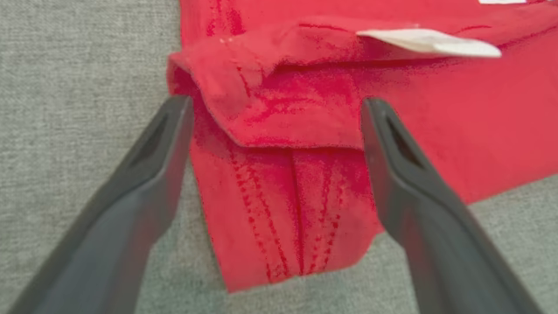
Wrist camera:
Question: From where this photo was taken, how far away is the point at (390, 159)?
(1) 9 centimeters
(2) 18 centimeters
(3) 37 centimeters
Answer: 1

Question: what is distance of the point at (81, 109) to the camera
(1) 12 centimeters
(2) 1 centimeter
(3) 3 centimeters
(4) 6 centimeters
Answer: 1

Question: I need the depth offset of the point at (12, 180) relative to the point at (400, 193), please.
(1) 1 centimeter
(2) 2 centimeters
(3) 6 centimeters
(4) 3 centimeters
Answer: 4

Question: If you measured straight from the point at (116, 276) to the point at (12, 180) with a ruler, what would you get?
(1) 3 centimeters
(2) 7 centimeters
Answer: 2

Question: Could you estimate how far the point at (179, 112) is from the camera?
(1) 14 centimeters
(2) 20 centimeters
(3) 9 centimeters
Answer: 3

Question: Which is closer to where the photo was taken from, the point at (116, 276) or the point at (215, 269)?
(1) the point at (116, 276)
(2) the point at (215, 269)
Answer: 1

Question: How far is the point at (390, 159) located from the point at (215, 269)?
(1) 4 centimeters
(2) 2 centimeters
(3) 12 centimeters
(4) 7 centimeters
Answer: 4

